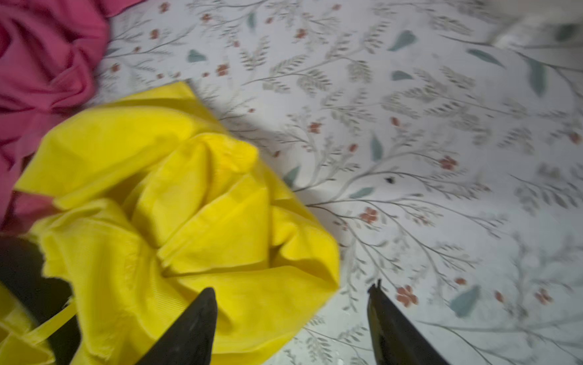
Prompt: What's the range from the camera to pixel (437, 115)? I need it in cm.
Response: about 22.8 centimeters

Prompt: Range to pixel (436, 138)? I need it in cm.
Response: about 22.6 centimeters

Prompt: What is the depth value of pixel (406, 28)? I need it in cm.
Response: about 24.6 centimeters

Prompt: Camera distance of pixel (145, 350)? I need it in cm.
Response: about 21.1 centimeters

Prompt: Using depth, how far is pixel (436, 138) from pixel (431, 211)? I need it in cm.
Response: about 6.9 centimeters

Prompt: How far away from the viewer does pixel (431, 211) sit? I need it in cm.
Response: about 22.0 centimeters

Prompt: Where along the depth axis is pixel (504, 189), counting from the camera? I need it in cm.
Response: about 20.9 centimeters

